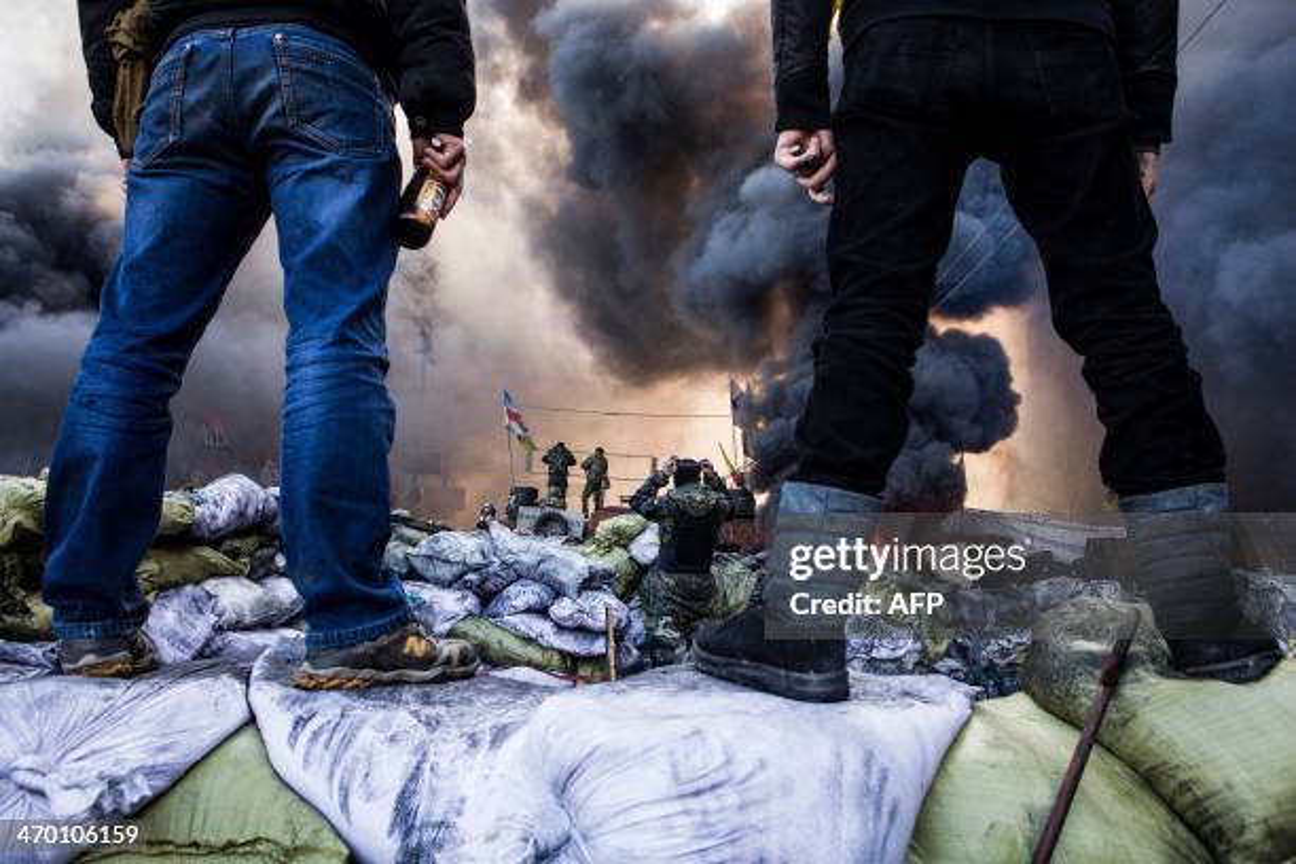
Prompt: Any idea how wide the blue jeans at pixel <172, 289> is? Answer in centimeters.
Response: My estimate is 47.0 centimeters.

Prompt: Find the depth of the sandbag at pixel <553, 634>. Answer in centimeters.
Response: The camera is 360.7 centimeters from the sandbag at pixel <553, 634>.

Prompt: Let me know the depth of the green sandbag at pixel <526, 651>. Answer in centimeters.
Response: The depth is 353.9 centimeters.

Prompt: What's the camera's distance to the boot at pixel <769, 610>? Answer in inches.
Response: The boot at pixel <769, 610> sits about 55.6 inches away.

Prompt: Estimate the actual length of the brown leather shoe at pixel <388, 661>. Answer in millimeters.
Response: Roughly 286 millimeters.

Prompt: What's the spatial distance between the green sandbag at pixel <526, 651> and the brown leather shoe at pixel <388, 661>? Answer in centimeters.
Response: About 208.1 centimeters apart.

